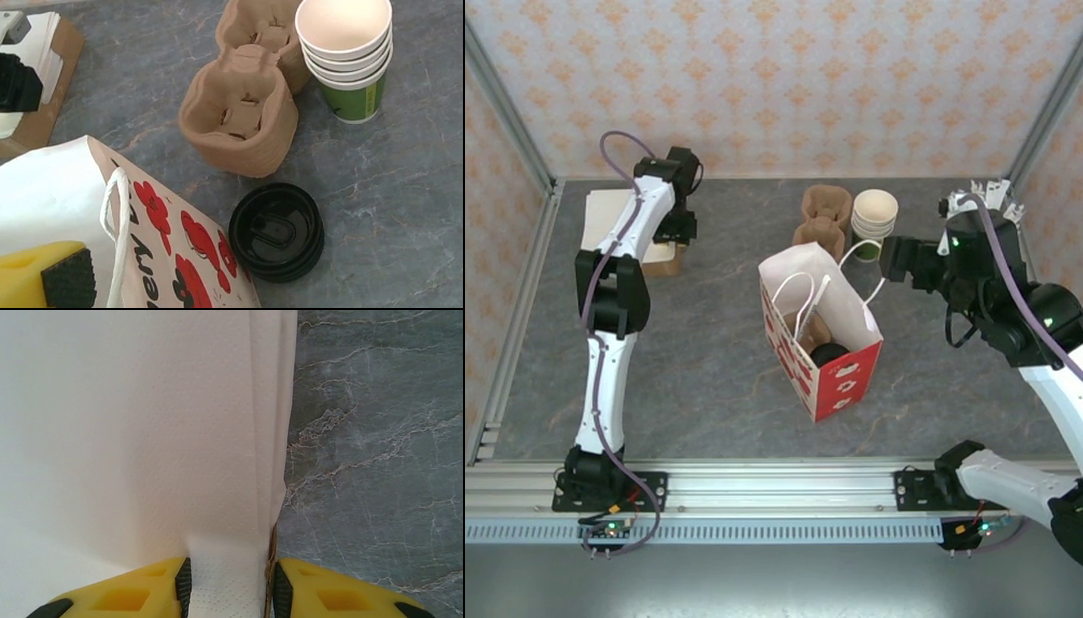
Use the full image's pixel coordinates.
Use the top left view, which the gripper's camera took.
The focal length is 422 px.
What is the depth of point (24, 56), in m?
0.595
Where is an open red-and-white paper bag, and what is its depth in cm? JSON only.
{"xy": [188, 268], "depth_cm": 27.7}
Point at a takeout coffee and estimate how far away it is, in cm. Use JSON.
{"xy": [352, 53], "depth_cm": 36.9}
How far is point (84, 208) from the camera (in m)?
0.279
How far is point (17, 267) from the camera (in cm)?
7.7
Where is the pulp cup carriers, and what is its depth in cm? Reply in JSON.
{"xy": [246, 96], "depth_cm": 46.6}
